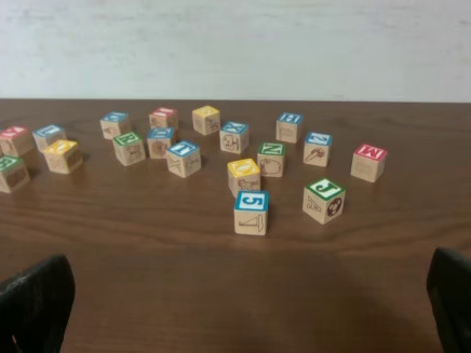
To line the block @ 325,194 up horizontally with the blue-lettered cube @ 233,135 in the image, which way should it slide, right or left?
Left
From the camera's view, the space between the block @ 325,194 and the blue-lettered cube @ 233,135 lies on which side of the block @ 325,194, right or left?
Left
